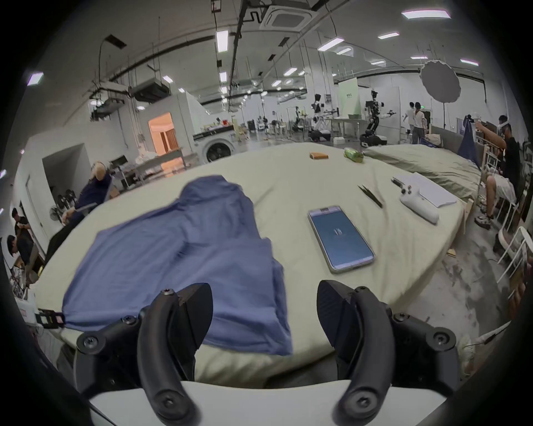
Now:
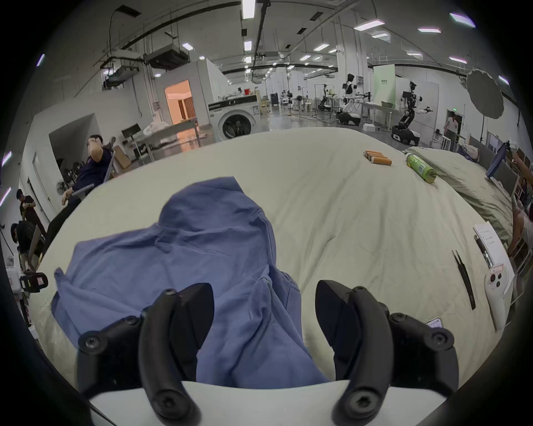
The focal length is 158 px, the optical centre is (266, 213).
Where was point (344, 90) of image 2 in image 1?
[313, 110]
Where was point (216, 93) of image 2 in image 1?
[196, 124]
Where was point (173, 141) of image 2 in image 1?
[159, 171]
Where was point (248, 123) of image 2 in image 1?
[228, 149]
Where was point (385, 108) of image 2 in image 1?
[352, 119]
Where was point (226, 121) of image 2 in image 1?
[208, 149]
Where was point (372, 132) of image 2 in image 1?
[342, 144]
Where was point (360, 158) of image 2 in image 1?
[304, 158]
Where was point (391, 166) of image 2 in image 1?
[328, 159]
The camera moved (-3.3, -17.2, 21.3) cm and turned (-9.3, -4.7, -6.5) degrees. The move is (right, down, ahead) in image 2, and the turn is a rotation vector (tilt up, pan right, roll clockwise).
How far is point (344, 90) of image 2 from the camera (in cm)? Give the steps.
Same point in image 1: (313, 110)
Lens distortion: too large to triangulate
Depth by eye ≈ 322.9 cm
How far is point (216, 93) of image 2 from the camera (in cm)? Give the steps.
Same point in image 1: (196, 124)
Lens distortion: too large to triangulate
Depth by eye ≈ 522.1 cm
